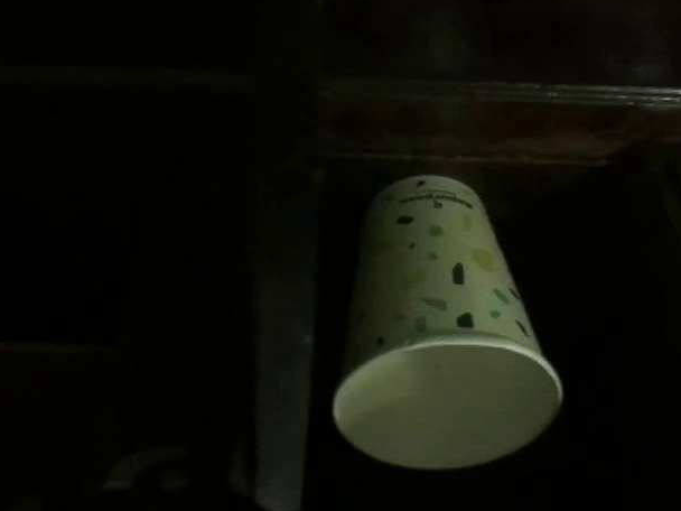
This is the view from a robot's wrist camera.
1. Give the depth of the paper cup at x=449, y=389 relative to the camera. I need it in inches.
12.3 inches.
2. How wide is the paper cup at x=449, y=389 from the gripper's point of view in inches?
3.0 inches.
3. Longest side of the paper cup at x=449, y=389 — how long in inches?
4.8 inches.
